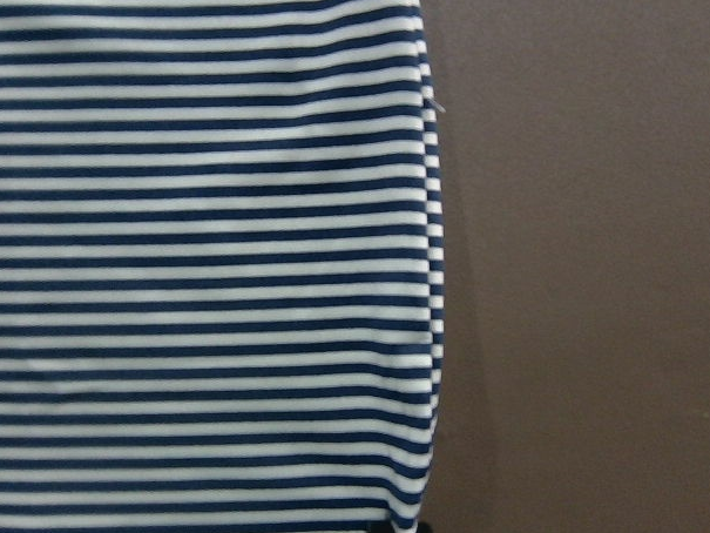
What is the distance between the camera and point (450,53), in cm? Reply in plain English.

In this image, the depth of point (450,53) is roughly 15.5 cm.

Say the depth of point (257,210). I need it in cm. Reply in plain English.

Point (257,210) sits 15.3 cm from the camera.

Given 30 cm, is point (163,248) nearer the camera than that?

yes

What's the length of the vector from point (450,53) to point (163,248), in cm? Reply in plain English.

Taking depth into account, point (450,53) and point (163,248) are 9.9 cm apart.

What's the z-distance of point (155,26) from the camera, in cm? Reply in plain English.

The estimated depth of point (155,26) from the camera is 15.4 cm.

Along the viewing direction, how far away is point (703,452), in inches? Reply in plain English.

The distance from the camera to point (703,452) is 6.2 in.

